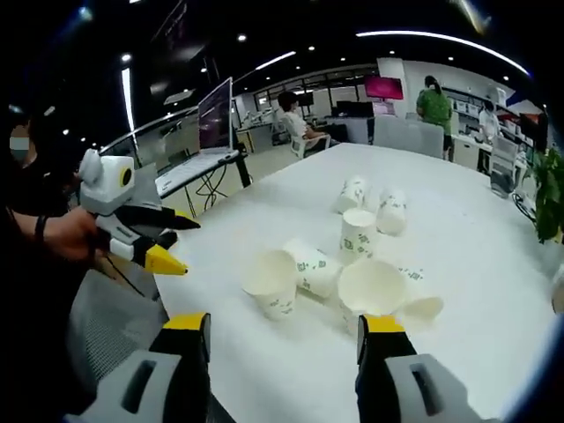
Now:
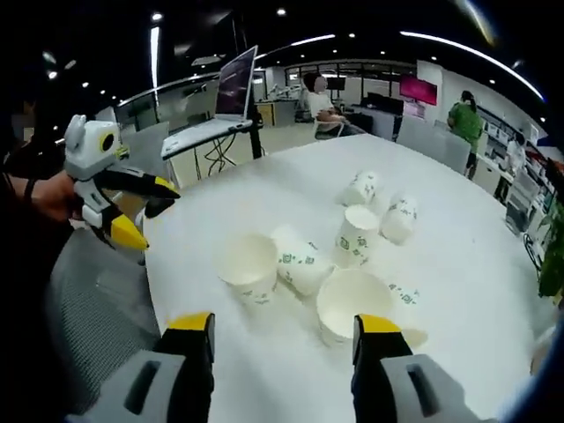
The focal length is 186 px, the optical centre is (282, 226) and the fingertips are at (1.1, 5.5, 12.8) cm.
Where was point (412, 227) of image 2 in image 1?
[405, 217]
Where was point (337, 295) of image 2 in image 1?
[356, 285]
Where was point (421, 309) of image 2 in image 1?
[431, 282]
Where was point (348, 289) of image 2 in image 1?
[364, 277]
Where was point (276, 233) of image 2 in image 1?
[287, 247]
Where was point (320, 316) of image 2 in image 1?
[347, 306]
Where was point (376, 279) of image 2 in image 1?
[386, 264]
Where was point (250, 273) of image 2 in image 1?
[275, 283]
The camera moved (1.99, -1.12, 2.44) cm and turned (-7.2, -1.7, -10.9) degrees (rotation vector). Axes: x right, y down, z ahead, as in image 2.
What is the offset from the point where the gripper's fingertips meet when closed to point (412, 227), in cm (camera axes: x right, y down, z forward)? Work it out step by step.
Match in image 1: (405, 217)
Lens distortion: too large to triangulate
Estimated depth ≈ 27.2 cm
Right of the camera ≈ 23.2 cm
Down from the camera ≈ 0.3 cm
Offset = (right, down, depth) − fingertips = (23.2, 0.3, 27.2) − (1.1, 5.5, 12.8) = (22.1, -5.2, 14.4) cm
If I closed now, would that point be between the fingertips? no
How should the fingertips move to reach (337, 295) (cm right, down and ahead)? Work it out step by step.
Match in image 1: (356, 285)
Lens distortion: small
Corrected for the turn = (356, 285) rotated by (7.2, 1.7, 10.9) degrees = (350, 274)
Disparity in y = 274 − 295 = -21 px
Pixels from centre = 274 − 226 = 48 px
Depth = (focal length × move down − pixels from centre × move ahead) / disparity = (186 × (-1.12) − 48 × 2.44) / (-21) = (-208.32 − 117.12) / (-21) = -325.44 / (-21) = 15.5 cm
Right of the camera ≈ 5.0 cm
Down from the camera ≈ 6.3 cm
Offset = (right, down, depth) − fingertips = (5.0, 6.3, 15.5) − (1.1, 5.5, 12.8) = (3.9, 0.8, 2.7) cm
If I closed now, would that point be between the fingertips? no
